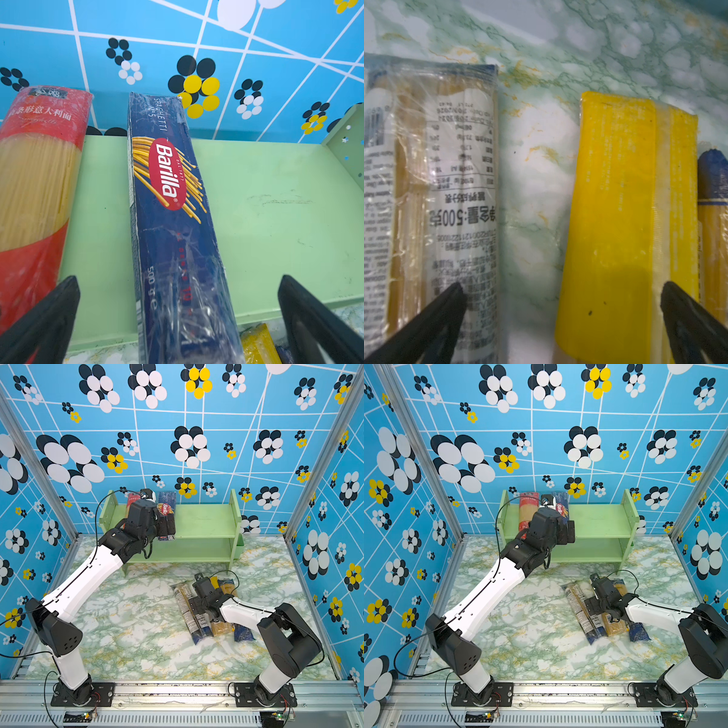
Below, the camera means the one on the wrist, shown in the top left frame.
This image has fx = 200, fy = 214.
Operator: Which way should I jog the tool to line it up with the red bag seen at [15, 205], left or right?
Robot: Left.
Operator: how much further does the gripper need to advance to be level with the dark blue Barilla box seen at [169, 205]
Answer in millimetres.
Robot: 73 millimetres.
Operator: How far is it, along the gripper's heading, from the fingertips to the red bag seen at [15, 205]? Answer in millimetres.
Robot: 66 millimetres.
